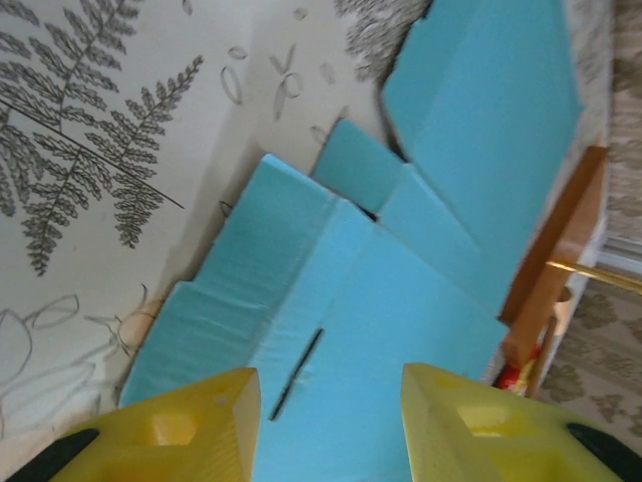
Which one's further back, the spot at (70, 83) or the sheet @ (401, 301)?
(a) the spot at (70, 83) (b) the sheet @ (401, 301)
(b)
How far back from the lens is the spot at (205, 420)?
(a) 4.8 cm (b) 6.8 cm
(b)
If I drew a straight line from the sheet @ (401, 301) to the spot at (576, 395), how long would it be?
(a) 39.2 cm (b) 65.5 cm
(b)
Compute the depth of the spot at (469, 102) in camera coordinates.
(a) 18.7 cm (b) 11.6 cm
(a)
